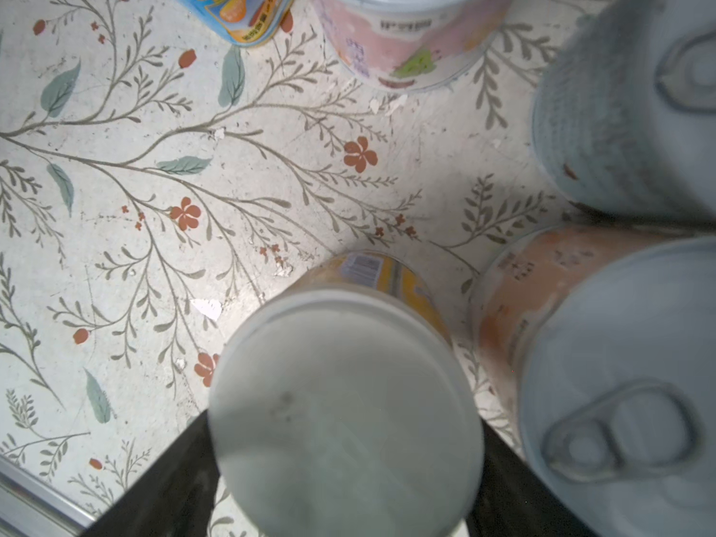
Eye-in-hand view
Q: Give the two-axis move, ignoring depth, that centers the gripper on the white-topped can seen at (x=412, y=18). Use mm.
A: Right 19 millimeters / up 97 millimeters
Q: Forward gap along the gripper's axis between gripper tips and the white-topped can seen at (x=412, y=18)? Use mm.
A: Approximately 30 millimeters
